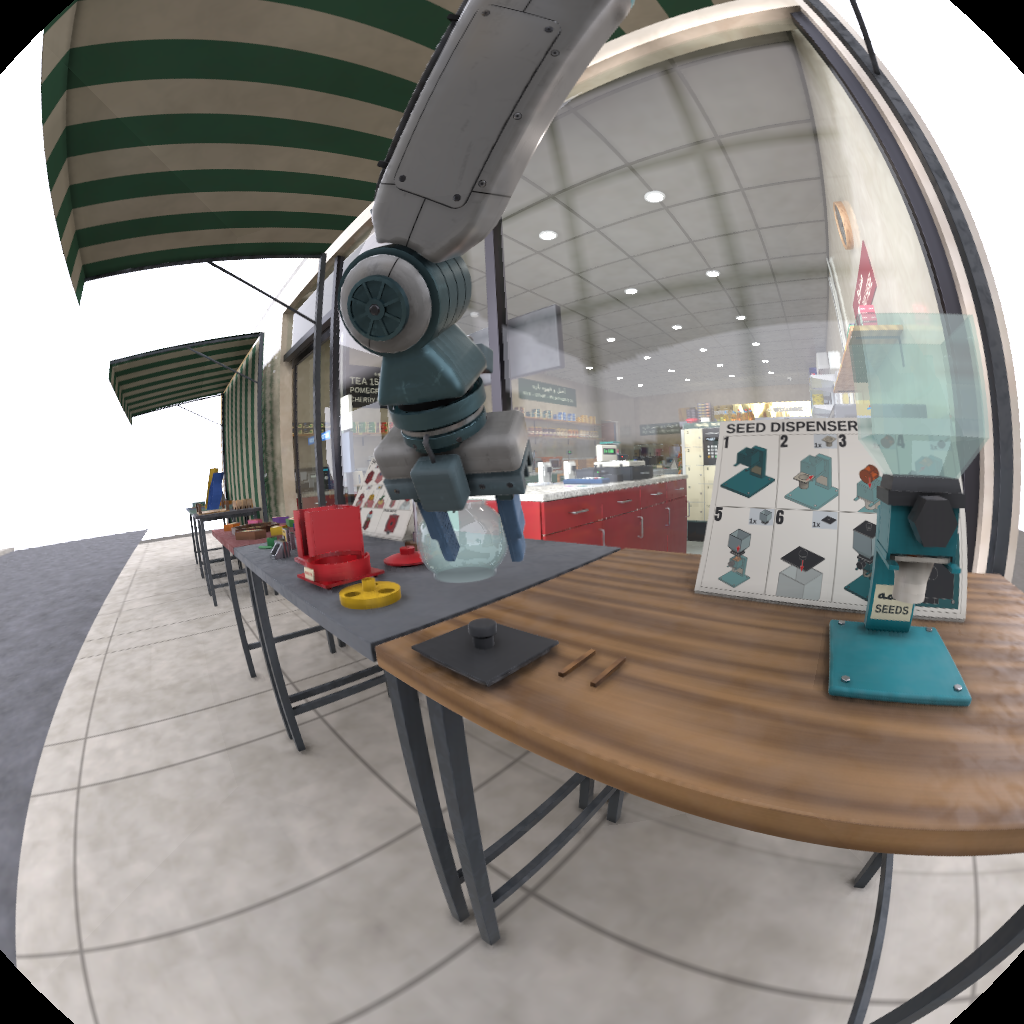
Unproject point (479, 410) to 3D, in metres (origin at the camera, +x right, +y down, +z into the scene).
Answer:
(-0.022, -0.070, 0.273)

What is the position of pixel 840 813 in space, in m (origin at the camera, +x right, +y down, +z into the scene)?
(0.191, 0.176, 0.133)

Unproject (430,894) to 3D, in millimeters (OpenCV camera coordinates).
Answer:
(-205, 961, 683)

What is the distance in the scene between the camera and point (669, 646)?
1.320ft

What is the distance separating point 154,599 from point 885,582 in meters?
4.886

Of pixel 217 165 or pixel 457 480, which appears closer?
pixel 457 480

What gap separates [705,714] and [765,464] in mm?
442

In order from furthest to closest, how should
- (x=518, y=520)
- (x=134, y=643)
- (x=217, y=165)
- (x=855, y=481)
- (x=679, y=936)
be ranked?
(x=134, y=643) > (x=217, y=165) > (x=679, y=936) > (x=855, y=481) > (x=518, y=520)

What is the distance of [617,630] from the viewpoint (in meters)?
0.461

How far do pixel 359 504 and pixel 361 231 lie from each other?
1.914m

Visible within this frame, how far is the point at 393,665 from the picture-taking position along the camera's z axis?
0.420m

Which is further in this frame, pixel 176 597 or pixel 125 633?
pixel 176 597

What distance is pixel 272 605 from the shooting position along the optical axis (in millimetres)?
2988

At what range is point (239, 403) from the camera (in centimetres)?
389.1

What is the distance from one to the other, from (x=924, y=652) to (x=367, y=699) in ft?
6.377

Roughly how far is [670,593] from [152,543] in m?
10.323

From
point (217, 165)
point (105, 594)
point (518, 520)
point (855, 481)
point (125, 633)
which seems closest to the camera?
point (518, 520)

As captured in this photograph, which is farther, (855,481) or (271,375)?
(271,375)

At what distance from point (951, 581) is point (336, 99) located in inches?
76.69

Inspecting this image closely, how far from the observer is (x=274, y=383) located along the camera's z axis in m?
3.258

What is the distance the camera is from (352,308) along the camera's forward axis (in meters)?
0.204

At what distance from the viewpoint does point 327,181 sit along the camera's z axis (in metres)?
1.262

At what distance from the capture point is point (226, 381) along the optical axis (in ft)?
13.843
